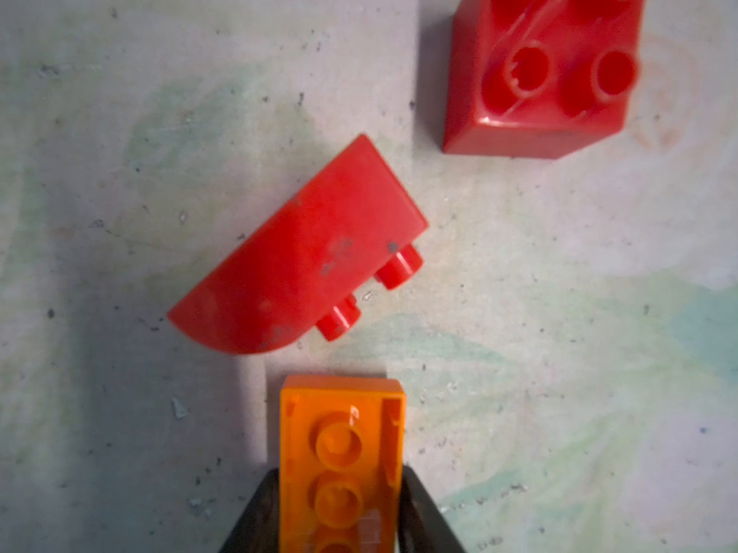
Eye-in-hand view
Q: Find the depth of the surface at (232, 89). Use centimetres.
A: 8
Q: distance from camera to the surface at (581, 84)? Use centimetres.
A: 7
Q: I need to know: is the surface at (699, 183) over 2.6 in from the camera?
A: yep
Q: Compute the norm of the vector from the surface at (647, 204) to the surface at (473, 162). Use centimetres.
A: 5
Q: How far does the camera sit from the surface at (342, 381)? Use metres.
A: 0.08
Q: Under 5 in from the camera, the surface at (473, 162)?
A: yep
